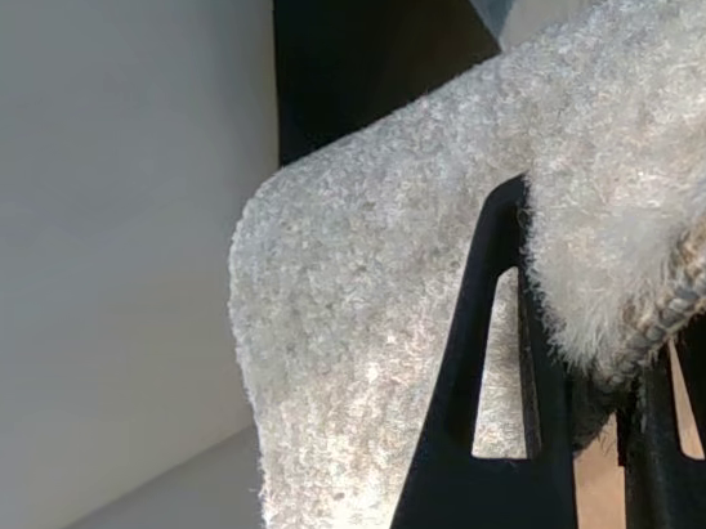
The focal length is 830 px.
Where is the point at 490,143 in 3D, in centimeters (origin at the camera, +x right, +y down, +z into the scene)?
(2.6, -2.3, 15.5)

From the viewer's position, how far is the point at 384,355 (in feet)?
0.559

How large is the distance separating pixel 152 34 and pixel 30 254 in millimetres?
122

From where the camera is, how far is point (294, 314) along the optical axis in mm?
204

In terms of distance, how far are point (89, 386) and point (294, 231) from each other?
0.334m

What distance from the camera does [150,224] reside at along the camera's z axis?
386 millimetres

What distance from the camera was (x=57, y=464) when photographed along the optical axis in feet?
1.948

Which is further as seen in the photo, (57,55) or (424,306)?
(57,55)

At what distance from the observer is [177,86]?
311mm

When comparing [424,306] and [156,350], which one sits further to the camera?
[156,350]

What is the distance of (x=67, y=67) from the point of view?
28.0cm

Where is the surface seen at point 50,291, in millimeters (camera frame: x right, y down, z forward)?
(-129, 11, 396)

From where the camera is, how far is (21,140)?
11.78 inches

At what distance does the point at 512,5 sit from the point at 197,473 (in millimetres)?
505

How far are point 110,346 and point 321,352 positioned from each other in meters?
0.307

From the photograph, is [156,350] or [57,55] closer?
[57,55]

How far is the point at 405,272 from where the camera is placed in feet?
0.555

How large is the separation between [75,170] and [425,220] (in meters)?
0.197

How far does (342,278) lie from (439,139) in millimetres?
39

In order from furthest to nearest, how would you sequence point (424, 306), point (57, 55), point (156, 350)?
1. point (156, 350)
2. point (57, 55)
3. point (424, 306)

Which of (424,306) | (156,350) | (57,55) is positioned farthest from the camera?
(156,350)

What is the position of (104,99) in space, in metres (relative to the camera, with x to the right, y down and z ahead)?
(-0.082, -0.056, 0.301)

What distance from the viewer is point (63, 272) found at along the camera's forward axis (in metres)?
0.385
